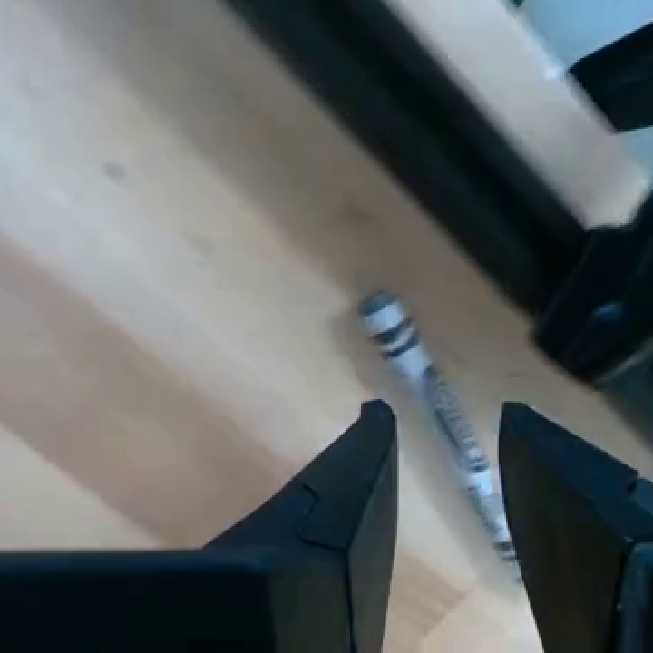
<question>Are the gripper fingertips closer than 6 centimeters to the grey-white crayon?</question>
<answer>Yep</answer>
